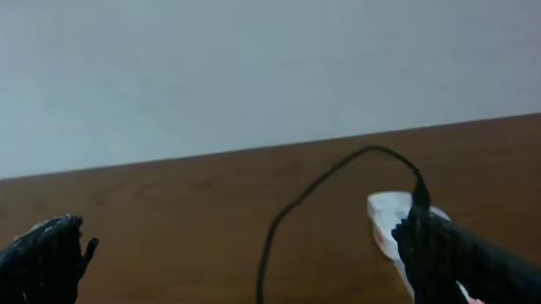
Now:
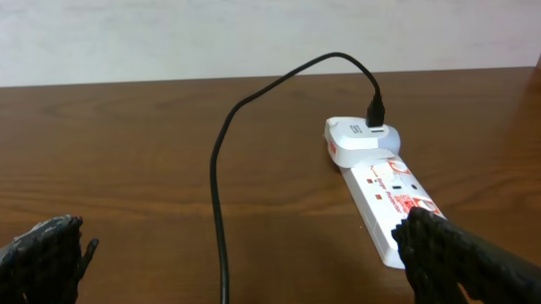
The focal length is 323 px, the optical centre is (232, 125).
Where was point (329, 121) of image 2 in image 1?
[372, 202]
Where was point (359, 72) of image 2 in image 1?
[399, 131]
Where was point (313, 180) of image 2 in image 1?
[362, 271]
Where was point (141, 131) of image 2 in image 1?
[184, 216]
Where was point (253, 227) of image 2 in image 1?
out of view
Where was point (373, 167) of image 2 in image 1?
hidden
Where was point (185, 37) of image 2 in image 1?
[219, 113]
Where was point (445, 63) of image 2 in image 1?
[492, 113]
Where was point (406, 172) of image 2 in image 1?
hidden
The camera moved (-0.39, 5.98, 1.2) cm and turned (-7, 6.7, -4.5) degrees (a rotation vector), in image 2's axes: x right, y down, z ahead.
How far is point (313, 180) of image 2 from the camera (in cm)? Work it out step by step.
Match in image 1: (362, 271)
Lens distortion: small
With the camera's turn undone = (362, 271) rotated by (7, -6.7, 4.5) degrees = (306, 229)
Parallax in y = 229 - 180 = 49 px
Pixels from centre = 229 - 125 = 104 px
Depth = (focal length · move down - pixels from centre · move ahead) / parallax = (323 · 5.98 - 104 · 1.2) / 49 = (1931.54 - 124.8) / 49 = 1806.74 / 49 = 36.9 cm
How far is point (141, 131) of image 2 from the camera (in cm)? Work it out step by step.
Match in image 1: (184, 216)
Lens distortion: small
With the camera's turn undone = (184, 216) rotated by (7, -6.7, 4.5) degrees = (141, 171)
Parallax in y = 171 - 131 = 40 px
Pixels from centre = 171 - 125 = 46 px
Depth = (focal length · move down - pixels from centre · move ahead) / parallax = (323 · 5.98 - 46 · 1.2) / 40 = (1931.54 - 55.2) / 40 = 1876.34 / 40 = 46.9 cm
